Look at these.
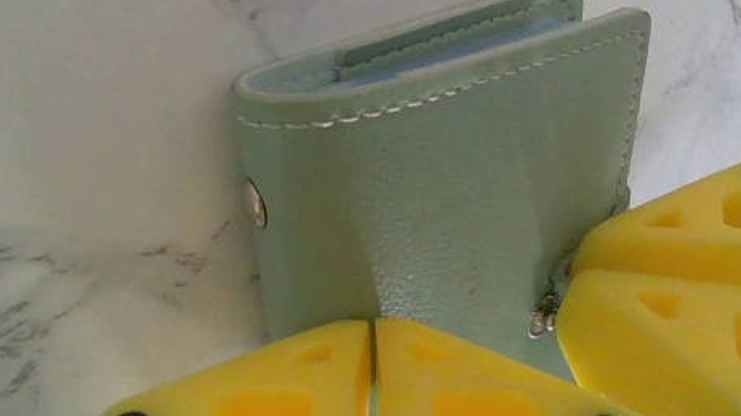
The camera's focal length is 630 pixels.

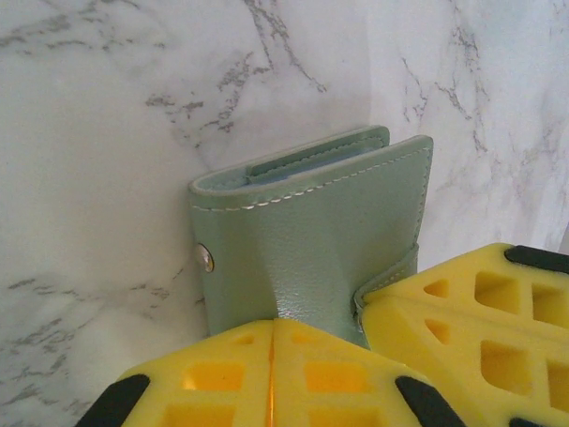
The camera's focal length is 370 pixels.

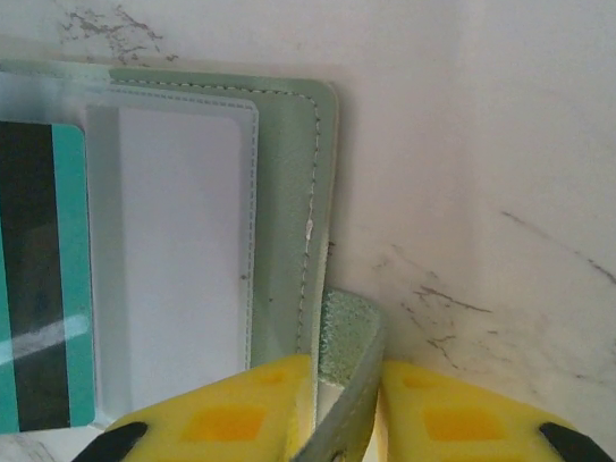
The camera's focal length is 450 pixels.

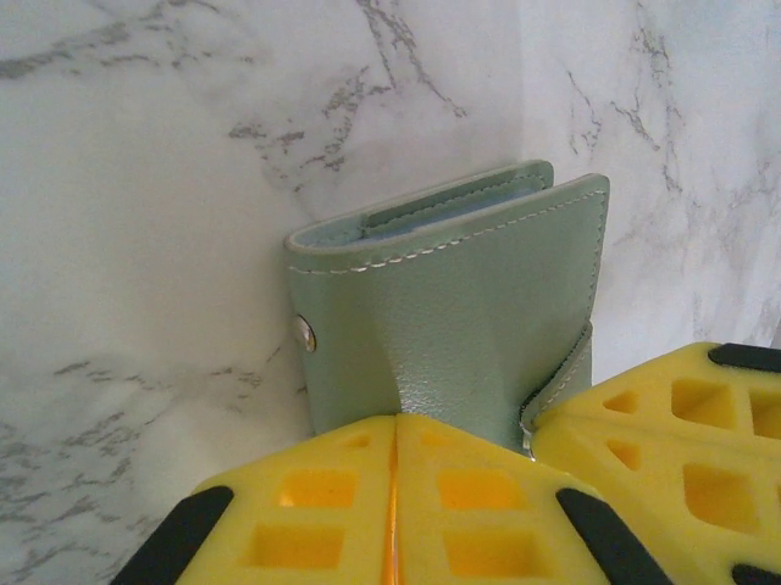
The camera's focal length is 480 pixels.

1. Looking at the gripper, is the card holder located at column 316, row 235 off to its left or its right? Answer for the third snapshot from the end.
right
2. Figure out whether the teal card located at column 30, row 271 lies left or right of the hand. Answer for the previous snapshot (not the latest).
left
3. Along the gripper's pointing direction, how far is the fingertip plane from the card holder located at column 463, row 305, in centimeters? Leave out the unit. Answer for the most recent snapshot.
0.7
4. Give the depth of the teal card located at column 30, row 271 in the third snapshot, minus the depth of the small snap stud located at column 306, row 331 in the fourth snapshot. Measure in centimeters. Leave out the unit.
3.4
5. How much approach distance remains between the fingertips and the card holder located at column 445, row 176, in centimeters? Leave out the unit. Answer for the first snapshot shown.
0.6
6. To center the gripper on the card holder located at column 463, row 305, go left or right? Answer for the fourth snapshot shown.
right
